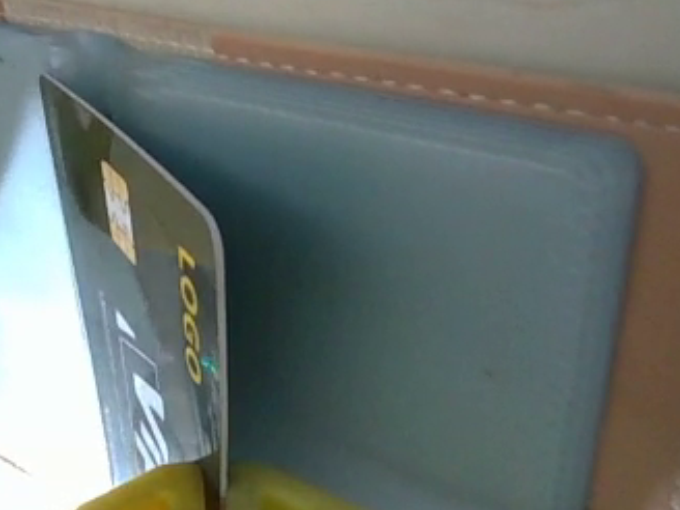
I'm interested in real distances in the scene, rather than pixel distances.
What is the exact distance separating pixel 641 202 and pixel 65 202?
0.08 metres

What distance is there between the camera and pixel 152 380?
10.9 cm

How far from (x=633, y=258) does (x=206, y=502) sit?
0.154 ft

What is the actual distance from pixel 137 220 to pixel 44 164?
0.03 meters

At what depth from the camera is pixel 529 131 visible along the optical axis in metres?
0.08

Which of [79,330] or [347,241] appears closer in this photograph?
[347,241]

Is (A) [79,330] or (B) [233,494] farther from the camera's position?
(A) [79,330]

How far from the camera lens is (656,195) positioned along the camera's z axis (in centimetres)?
7.6

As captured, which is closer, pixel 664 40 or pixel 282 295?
pixel 664 40

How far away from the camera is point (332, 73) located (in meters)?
0.09

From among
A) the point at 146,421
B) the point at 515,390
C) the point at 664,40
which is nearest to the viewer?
the point at 664,40

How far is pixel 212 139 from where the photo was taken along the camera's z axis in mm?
100

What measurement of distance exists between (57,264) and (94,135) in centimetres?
4.0

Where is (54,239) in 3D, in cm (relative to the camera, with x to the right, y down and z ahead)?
(-4.7, -0.2, 12.9)

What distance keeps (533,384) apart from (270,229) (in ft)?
0.12

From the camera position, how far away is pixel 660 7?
2.76 inches

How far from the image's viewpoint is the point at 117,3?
102 millimetres

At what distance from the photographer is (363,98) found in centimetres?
8.7

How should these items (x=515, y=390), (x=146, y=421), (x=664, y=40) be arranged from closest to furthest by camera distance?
(x=664, y=40) → (x=515, y=390) → (x=146, y=421)

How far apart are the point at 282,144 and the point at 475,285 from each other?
0.087 feet

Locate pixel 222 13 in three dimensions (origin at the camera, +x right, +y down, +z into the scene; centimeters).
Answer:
(-1.4, -2.8, 9.4)

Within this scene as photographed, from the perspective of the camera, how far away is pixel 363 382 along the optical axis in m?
0.10

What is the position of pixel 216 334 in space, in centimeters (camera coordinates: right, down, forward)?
(-1.3, 0.8, 8.2)
